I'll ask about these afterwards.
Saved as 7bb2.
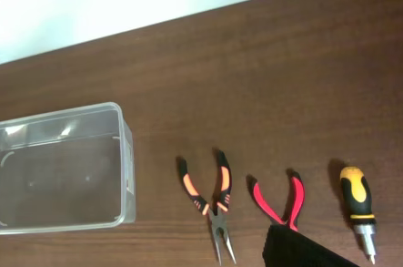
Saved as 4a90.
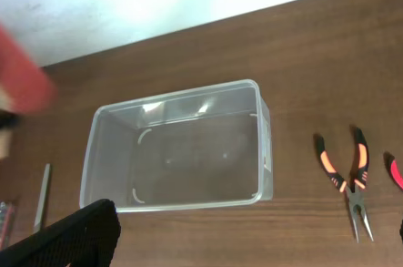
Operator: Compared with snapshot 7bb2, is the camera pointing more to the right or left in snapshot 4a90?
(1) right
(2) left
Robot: 2
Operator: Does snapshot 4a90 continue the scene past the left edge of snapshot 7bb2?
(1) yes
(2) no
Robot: 1
